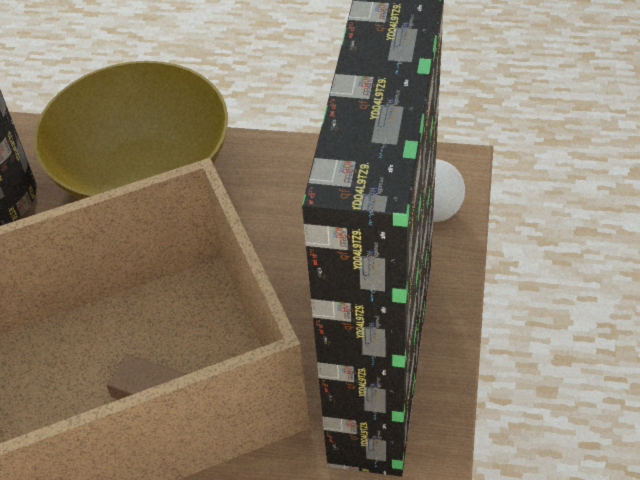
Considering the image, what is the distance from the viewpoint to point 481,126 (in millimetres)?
2266

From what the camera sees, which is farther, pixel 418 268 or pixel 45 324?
pixel 45 324

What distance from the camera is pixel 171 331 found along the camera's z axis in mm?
900

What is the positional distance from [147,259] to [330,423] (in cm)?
24.6

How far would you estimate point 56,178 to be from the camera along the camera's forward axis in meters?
0.944

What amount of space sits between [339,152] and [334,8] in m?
2.008

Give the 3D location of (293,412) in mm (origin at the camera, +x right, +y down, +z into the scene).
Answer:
(-20, 132, 810)

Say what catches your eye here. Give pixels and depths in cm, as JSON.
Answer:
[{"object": "bowl", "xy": [129, 126], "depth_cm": 105.3}]

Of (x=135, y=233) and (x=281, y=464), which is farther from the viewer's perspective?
(x=135, y=233)

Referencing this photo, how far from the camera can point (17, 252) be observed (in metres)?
0.845

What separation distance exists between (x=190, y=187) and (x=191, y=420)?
0.670ft

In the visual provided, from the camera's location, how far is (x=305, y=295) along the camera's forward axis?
3.020 feet

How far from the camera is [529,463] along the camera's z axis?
176.1 centimetres

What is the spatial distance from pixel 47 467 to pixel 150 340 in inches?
7.21

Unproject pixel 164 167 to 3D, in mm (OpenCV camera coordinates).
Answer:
(-150, -70, 1021)

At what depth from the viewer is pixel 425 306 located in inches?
35.51

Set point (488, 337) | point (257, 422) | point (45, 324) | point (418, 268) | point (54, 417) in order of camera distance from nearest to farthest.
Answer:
point (418, 268) → point (257, 422) → point (54, 417) → point (45, 324) → point (488, 337)

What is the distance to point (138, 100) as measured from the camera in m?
1.054
